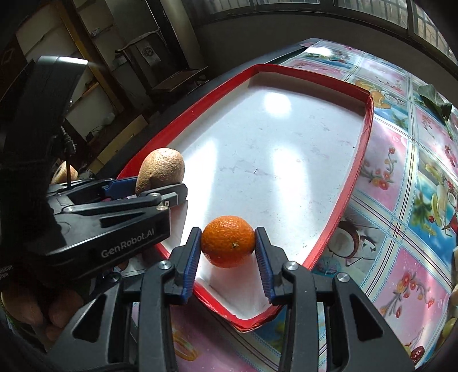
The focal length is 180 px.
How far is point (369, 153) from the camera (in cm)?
14.5
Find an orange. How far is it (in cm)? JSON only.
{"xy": [228, 242], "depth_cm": 10.3}
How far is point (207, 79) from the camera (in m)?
1.271
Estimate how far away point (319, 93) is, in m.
0.208
